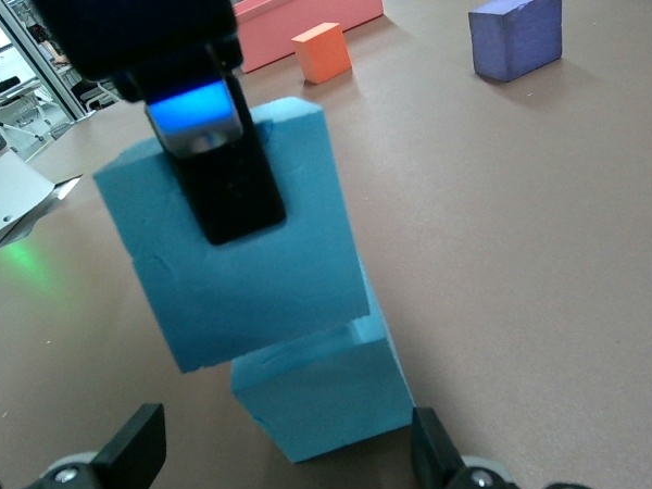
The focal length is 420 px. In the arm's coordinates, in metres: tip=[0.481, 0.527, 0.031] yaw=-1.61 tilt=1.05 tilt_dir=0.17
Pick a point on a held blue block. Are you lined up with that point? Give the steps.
Held blue block: at (254, 289)
Going straight down, the gripper lands at: (292, 415)
Gap right in the picture ≈ 0.013 m, ignoring height (the point only appears left of the landing spot because of the viewpoint)
Gap up in the picture ≈ 0.006 m
Picture right, in the arm's axes = (cos(yaw), sin(yaw)) = (cos(-1.61), sin(-1.61)) = (-0.039, -0.999)
Picture up, in the arm's axes = (-sin(yaw), cos(yaw)) = (0.999, -0.039)
Move = gap right × picture right + gap up × picture up = 0.013 × (-0.039, -0.999) + 0.006 × (0.999, -0.039) = (0.005, -0.013) m
Target = tip + move = (0.481, 0.527) + (0.005, -0.013) = (0.486, 0.514) m
Distance to move = √(0.005² + (-0.013)²) = 0.014 m
Lined up (within 0.02 m)? 0.014 < 0.02, so yes
